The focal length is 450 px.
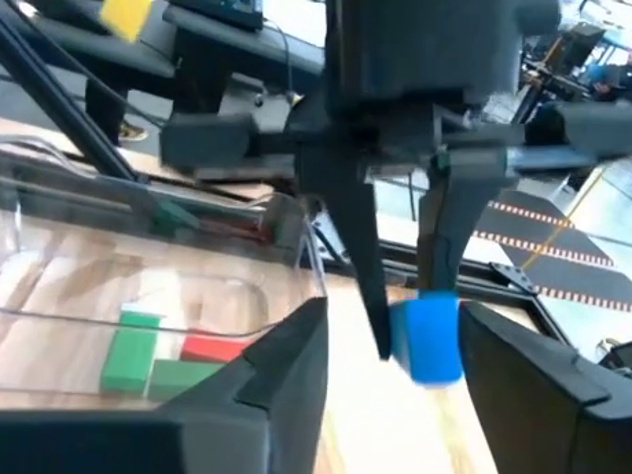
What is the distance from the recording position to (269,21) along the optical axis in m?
0.786

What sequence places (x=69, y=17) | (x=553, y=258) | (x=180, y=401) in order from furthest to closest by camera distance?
1. (x=553, y=258)
2. (x=69, y=17)
3. (x=180, y=401)

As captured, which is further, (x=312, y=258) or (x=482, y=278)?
(x=482, y=278)

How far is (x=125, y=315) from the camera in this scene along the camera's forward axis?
39.1 centimetres

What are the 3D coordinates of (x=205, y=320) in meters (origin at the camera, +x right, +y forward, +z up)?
(-0.100, 0.418, -0.077)

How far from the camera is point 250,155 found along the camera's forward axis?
0.170m

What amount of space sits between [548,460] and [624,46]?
5445 mm

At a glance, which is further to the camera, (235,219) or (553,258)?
(553,258)

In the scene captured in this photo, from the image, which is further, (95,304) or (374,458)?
(95,304)

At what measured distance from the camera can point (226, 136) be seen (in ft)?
0.544

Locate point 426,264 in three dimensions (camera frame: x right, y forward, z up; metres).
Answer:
(0.047, 0.184, -0.012)

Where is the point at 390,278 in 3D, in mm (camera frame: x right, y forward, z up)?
(97, 564, -53)

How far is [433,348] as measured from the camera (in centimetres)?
16.1

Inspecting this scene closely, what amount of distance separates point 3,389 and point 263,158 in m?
0.264

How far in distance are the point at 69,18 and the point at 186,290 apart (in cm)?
58.9

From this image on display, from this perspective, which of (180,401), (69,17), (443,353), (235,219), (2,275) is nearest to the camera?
(180,401)

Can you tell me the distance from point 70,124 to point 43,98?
0.090 feet

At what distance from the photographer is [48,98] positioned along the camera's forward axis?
1.282 feet

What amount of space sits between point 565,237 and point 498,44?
406.6cm

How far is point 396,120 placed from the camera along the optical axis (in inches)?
6.29

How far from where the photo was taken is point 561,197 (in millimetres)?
4474

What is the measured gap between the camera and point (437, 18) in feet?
0.391

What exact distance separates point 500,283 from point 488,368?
601mm
